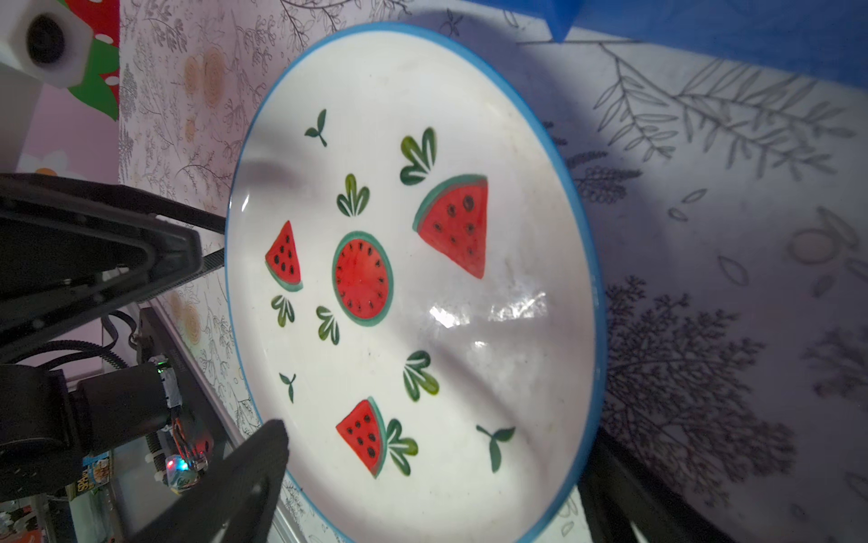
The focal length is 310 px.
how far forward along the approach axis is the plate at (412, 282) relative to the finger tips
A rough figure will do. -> Estimated 0.05 metres.
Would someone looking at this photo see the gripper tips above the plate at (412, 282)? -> No.
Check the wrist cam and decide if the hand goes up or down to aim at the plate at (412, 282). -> Looks like up.
